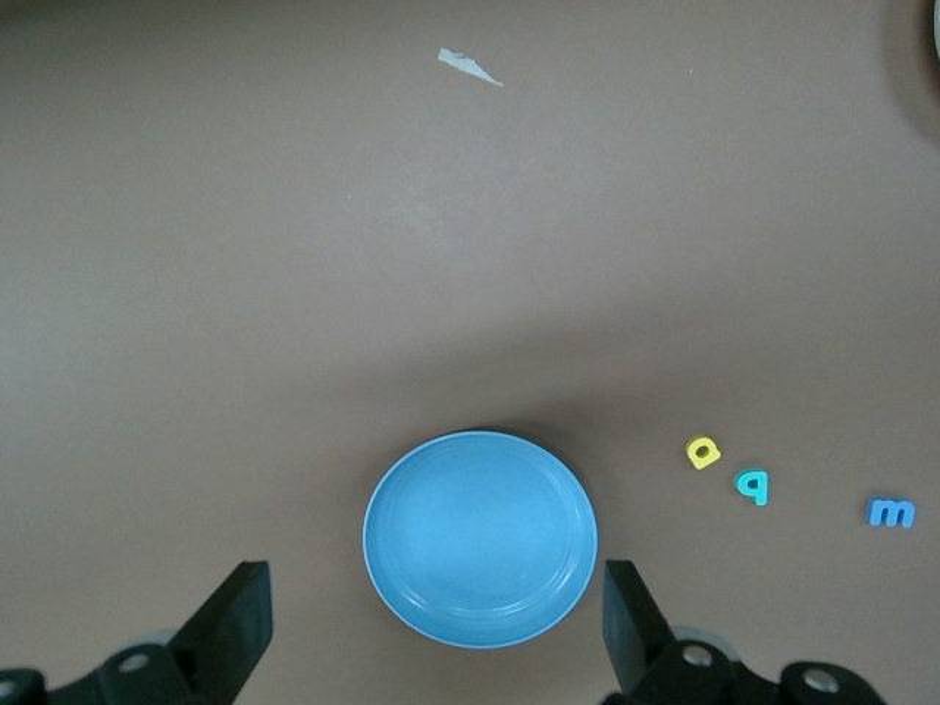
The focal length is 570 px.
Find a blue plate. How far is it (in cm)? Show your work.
Position in the image: (481, 528)
Edges: (364, 523), (596, 556)
Apparent size = sqrt((596 - 364)**2 + (556 - 523)**2) = 234 px
Real size ~ 19.7 cm
Depth = focal length * real size / apparent size = 570 * 19.7 / 234 = 48.0 cm
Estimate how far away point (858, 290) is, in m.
0.459
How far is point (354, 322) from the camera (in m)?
0.474
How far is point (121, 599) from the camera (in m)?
0.523
